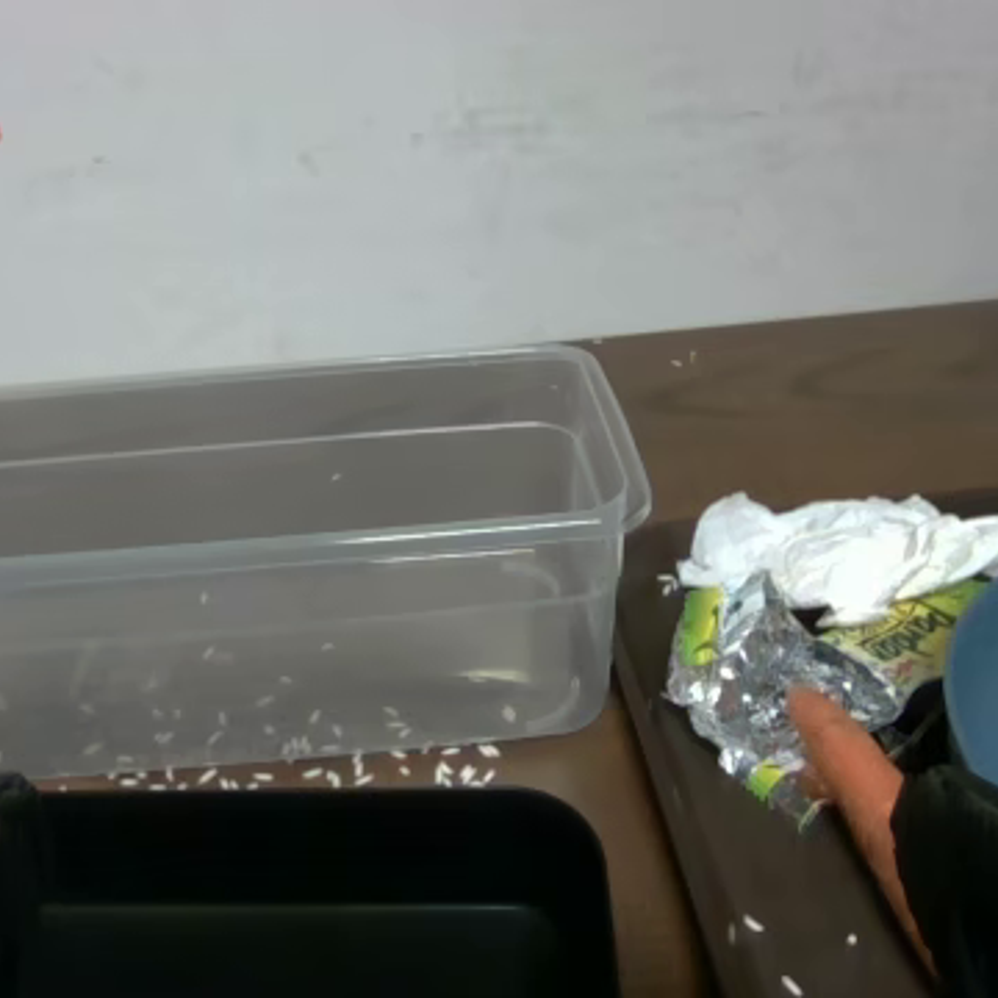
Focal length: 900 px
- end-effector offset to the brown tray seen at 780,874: right 9 centimeters, down 14 centimeters and forward 12 centimeters
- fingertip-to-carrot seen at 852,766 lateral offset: right 12 centimeters
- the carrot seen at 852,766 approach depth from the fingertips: 14 centimeters
